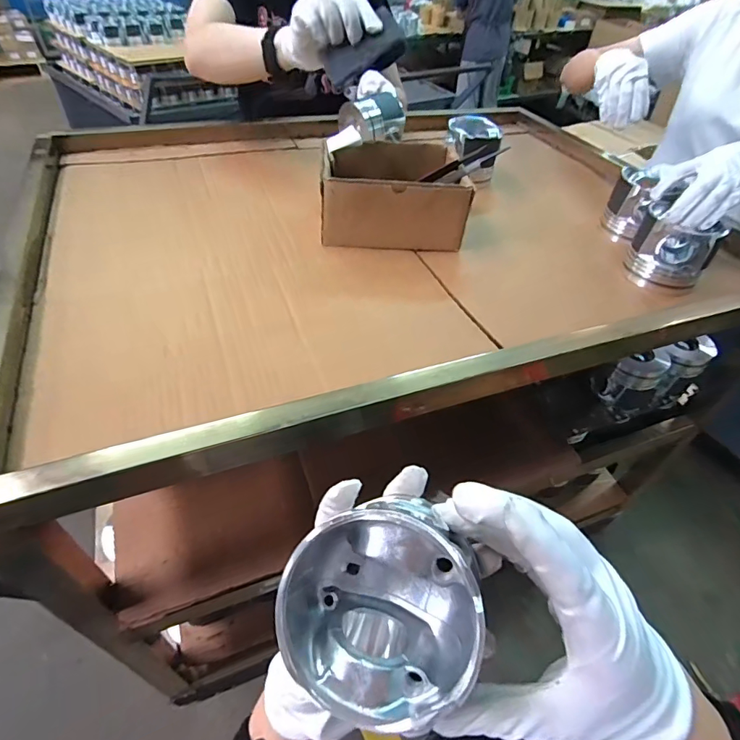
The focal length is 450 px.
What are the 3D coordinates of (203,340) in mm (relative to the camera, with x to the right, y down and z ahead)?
(-175, -31, 476)

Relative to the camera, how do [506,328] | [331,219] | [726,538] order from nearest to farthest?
[506,328] → [331,219] → [726,538]

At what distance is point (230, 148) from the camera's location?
0.82 meters

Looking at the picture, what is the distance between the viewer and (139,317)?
0.50 meters

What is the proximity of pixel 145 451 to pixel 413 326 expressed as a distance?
30.1cm

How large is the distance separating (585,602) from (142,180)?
0.81 metres

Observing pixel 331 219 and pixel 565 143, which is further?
pixel 565 143

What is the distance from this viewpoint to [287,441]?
621 millimetres

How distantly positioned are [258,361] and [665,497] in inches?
62.49

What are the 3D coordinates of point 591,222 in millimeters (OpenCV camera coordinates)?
(356, -237, 725)

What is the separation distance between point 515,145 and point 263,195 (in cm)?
58.4

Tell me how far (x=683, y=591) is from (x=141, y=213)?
5.996 ft

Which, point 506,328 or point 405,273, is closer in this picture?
point 506,328

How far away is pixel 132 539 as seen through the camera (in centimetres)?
52.2

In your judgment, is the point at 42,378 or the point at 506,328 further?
the point at 506,328

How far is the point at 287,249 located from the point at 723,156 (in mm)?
567

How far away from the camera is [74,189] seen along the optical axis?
0.69 m

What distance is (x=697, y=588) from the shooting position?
144.2 centimetres

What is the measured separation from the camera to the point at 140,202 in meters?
0.69

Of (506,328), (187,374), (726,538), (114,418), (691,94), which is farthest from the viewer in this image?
(726,538)

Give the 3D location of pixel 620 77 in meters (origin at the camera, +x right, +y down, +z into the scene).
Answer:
(0.398, -0.466, 0.718)

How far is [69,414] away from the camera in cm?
39.3

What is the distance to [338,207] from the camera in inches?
22.96
